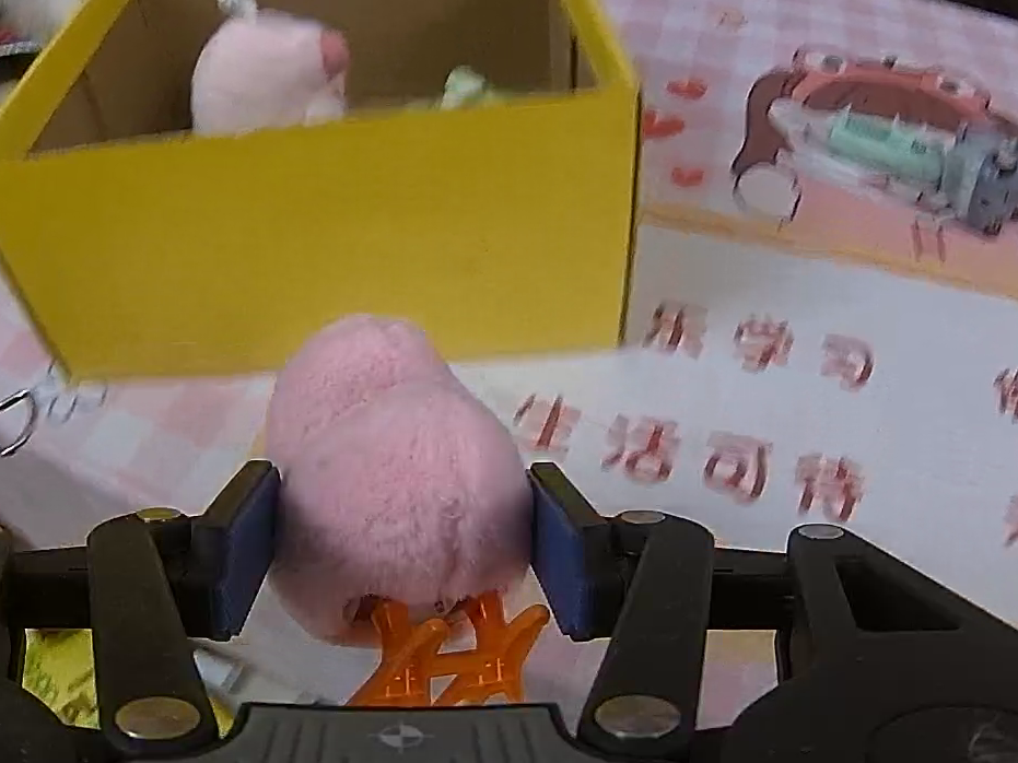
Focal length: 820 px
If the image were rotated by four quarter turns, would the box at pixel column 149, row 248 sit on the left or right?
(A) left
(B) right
(A) left
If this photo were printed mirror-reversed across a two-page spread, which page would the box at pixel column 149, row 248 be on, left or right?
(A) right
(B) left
(A) right
